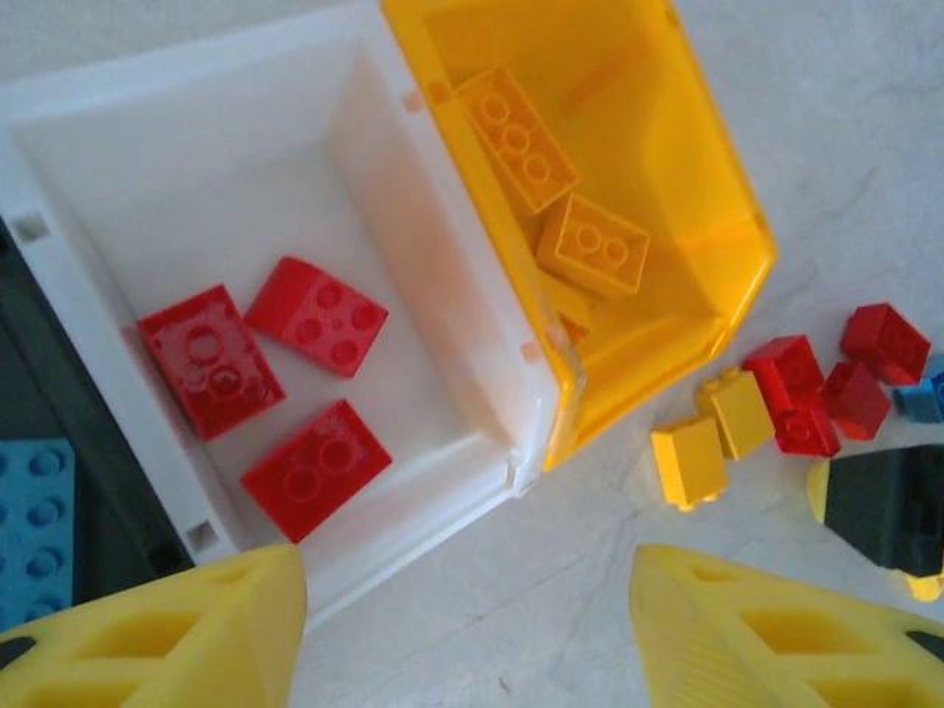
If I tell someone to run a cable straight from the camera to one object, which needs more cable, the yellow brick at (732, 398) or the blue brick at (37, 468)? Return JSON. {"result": "the yellow brick"}
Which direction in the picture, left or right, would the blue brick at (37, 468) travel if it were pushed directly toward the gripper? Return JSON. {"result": "right"}
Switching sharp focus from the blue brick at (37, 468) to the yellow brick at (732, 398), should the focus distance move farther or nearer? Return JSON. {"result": "farther"}
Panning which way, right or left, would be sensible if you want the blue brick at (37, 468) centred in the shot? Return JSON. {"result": "left"}
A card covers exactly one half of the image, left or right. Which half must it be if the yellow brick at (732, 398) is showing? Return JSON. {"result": "left"}
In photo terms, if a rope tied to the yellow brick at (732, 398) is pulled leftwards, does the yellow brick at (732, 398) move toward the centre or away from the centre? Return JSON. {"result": "toward the centre"}
